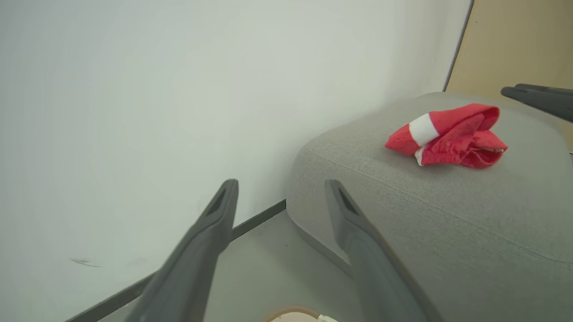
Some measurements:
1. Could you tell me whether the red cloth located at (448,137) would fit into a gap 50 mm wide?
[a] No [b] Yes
[a]
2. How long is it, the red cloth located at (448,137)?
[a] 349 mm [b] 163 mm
[b]
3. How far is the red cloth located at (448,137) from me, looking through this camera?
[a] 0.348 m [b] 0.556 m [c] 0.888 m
[a]
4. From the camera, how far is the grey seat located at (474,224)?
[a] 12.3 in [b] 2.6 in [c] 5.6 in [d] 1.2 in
[a]
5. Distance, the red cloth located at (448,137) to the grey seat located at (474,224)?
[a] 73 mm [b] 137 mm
[b]
